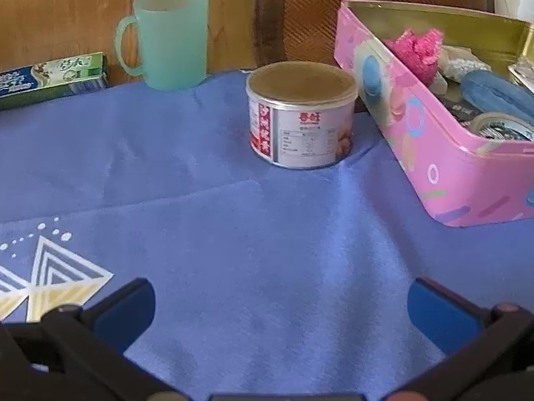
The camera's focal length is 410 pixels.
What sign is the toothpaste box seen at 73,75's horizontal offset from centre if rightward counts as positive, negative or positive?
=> Negative.
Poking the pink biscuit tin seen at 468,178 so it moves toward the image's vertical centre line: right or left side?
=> Right.
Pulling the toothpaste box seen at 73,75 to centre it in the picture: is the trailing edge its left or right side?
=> Left.
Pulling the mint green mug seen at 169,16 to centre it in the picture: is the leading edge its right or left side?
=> Right.
